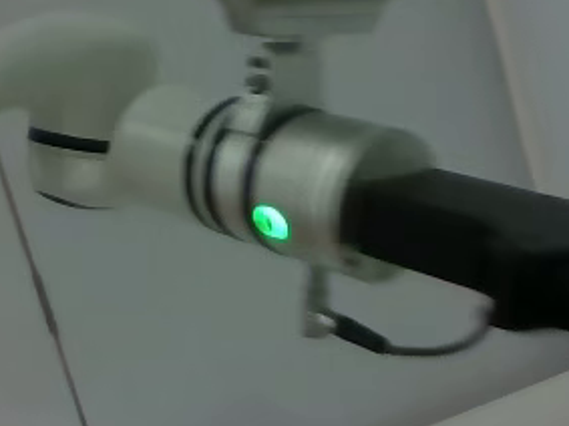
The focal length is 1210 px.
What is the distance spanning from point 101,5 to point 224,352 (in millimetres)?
275

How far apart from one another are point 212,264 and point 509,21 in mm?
311

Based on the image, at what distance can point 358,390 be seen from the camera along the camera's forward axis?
0.964 meters

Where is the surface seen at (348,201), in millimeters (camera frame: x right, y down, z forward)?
(25, -4, 484)

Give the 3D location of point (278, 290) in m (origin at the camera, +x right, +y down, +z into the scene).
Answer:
(-0.005, 0.060, 0.938)

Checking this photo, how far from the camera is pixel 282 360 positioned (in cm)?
94.0

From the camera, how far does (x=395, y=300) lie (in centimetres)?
97.5

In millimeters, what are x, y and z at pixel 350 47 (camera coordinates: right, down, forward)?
(51, -129, 952)

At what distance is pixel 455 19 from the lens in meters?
0.984

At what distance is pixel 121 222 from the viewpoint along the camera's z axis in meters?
0.891

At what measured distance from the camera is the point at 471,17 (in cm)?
99.0

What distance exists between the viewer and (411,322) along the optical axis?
3.217 ft

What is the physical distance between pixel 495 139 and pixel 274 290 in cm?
22.5

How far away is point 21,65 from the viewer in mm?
573

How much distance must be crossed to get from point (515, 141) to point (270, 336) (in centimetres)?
26.3

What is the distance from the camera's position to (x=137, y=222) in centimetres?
89.6
